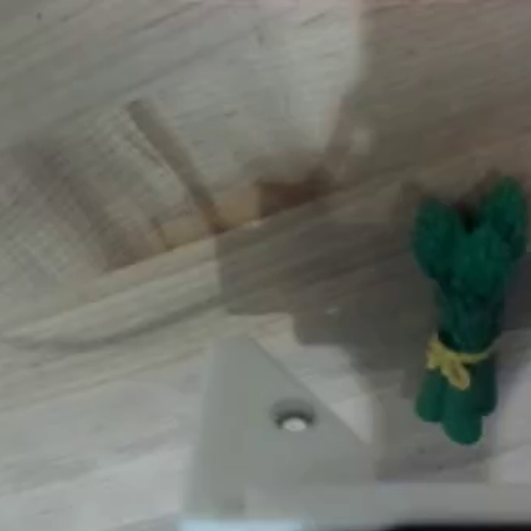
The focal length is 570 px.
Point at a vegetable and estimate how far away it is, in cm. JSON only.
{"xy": [462, 317], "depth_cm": 17.1}
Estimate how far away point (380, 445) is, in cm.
24.4
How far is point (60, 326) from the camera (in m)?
0.20
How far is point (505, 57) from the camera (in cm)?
16.0
